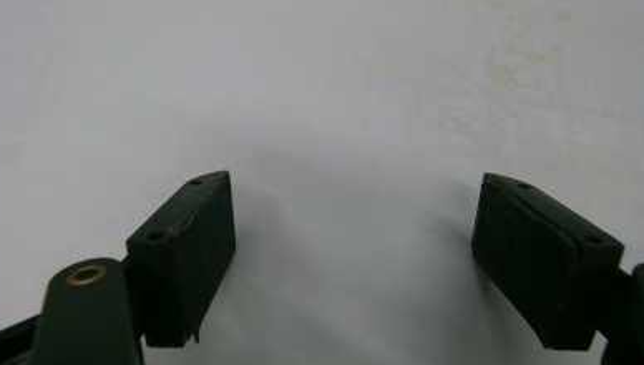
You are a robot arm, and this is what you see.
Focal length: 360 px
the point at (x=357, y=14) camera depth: 155 mm
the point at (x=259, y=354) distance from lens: 91 mm
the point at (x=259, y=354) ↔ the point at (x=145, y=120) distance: 87 mm
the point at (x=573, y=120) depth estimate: 130 mm
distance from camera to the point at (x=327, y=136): 124 mm
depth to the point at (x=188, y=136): 123 mm
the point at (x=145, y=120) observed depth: 126 mm
